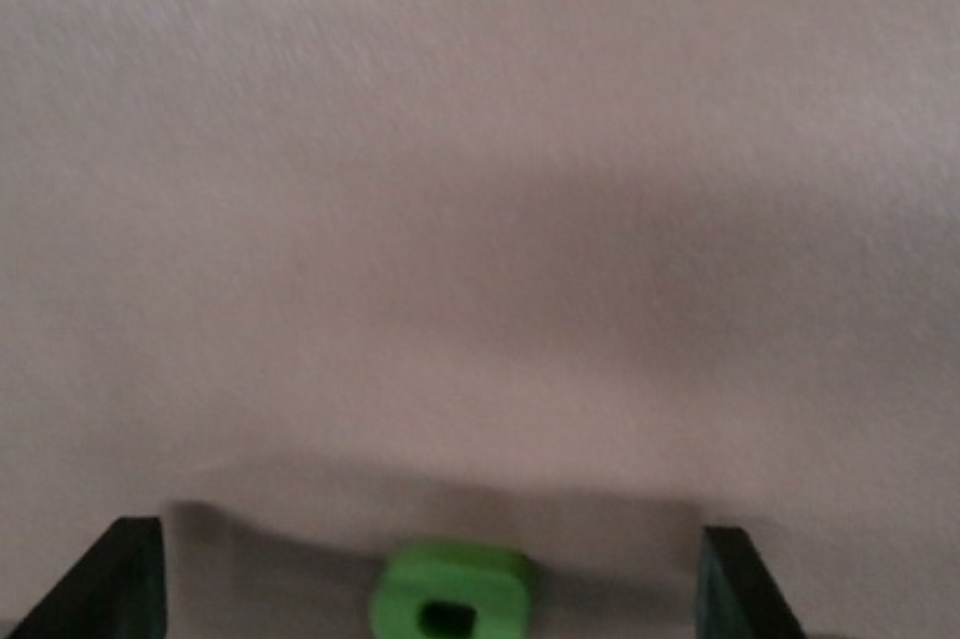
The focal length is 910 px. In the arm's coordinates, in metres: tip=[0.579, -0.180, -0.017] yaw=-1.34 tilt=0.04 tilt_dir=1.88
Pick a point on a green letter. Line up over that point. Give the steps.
Green letter: at (446, 635)
Spot straight below the gripper: (432, 568)
Error right in the image ≈ 0.004 m
Error up in the image ≈ -0.003 m
Image right, in the arm's axes = (cos(yaw), sin(yaw)) = (cos(-1.34), sin(-1.34)) = (0.229, -0.973)
Image up, in the arm's axes = (-sin(yaw), cos(yaw)) = (0.973, 0.229)
Move = error right × image right + error up × image up = 0.004 × (0.229, -0.973) + (-0.003) × (0.973, 0.229) = (-0.002, -0.005) m
New position = tip + move = (0.579, -0.180) + (-0.002, -0.005) = (0.577, -0.185) m
Distance to move = √((-0.002)² + (-0.005)²) = 0.005 m
Lined up to begin with (within 0.02 m)? 0.005 < 0.02, so yes
